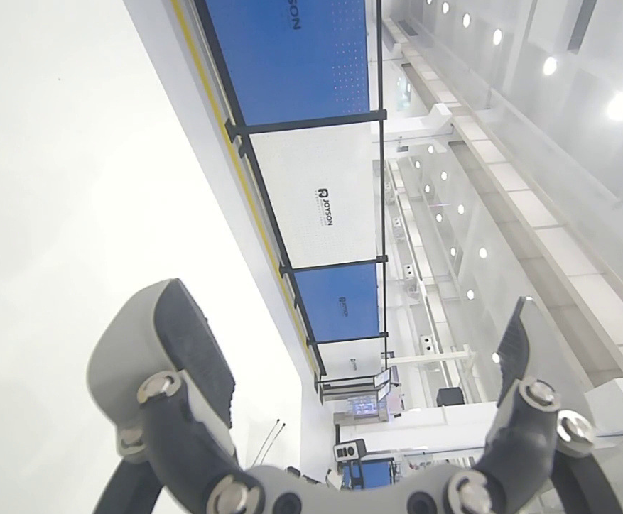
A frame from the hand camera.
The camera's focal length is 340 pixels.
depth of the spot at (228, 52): 212.5 centimeters
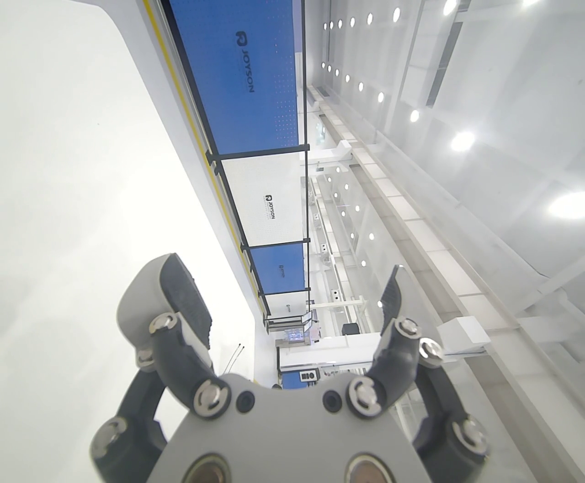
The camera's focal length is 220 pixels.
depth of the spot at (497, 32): 224.5 centimeters
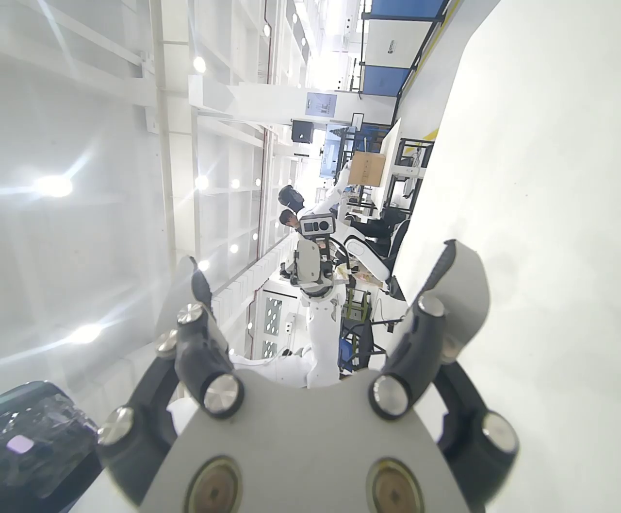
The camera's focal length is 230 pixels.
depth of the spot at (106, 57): 283.3 centimeters
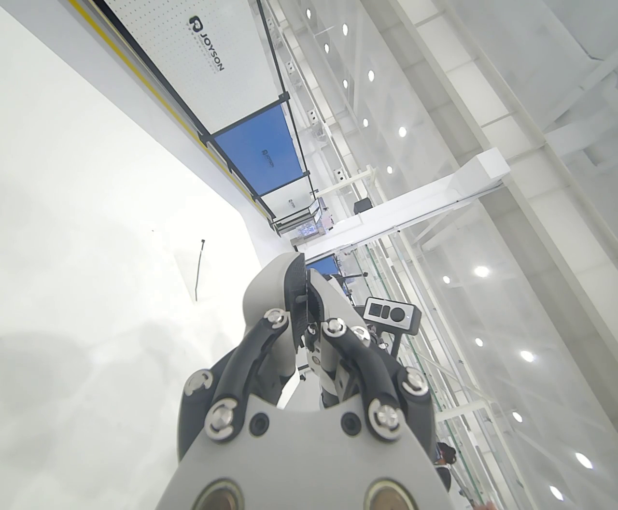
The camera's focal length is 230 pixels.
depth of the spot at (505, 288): 304.7 centimeters
